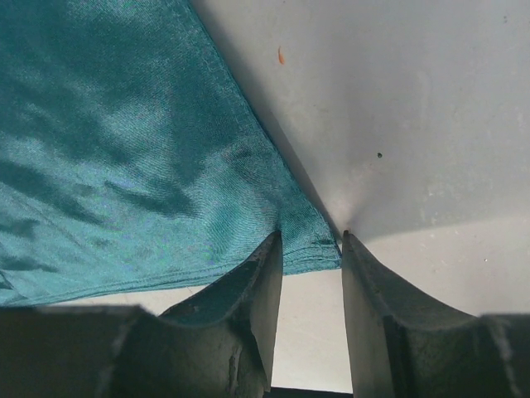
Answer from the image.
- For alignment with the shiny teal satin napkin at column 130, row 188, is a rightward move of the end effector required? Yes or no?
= no
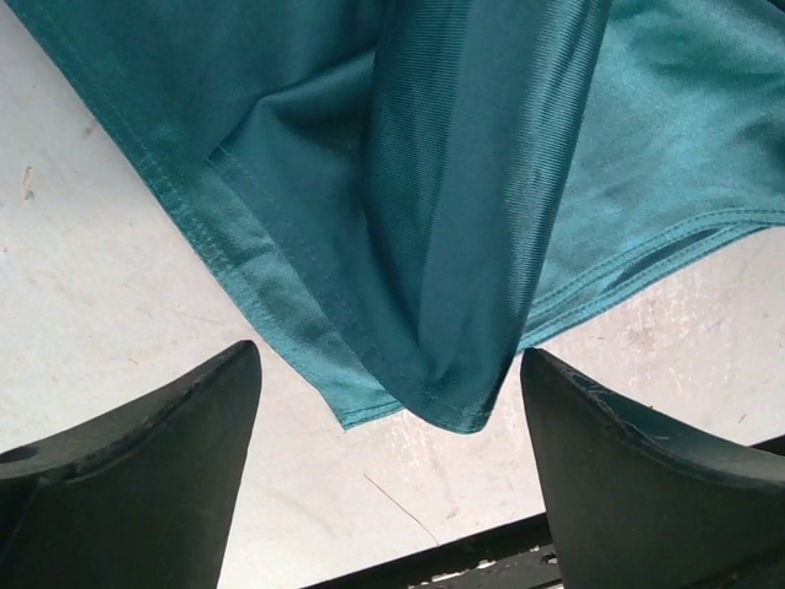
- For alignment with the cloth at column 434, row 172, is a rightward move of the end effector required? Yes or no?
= yes
